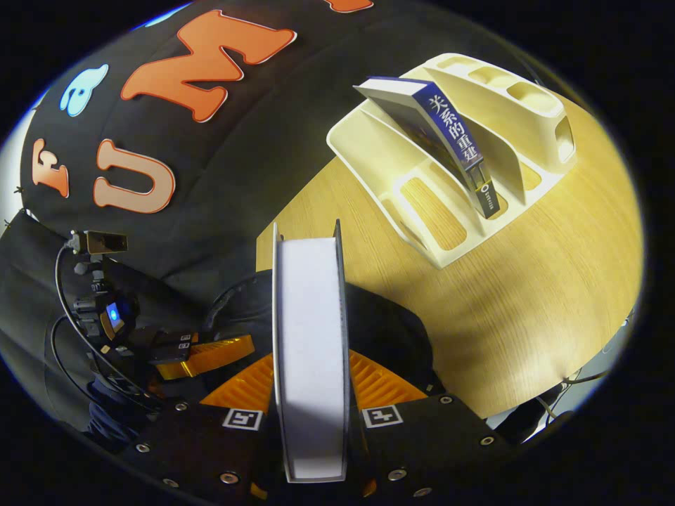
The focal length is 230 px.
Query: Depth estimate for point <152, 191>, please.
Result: 19.6 inches
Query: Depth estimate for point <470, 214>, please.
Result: 11.5 inches
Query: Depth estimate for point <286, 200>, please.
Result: 29.3 inches
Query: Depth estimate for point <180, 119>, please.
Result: 14.0 inches
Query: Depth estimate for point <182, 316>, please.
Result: 24.3 inches
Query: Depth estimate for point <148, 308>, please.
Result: 20.3 inches
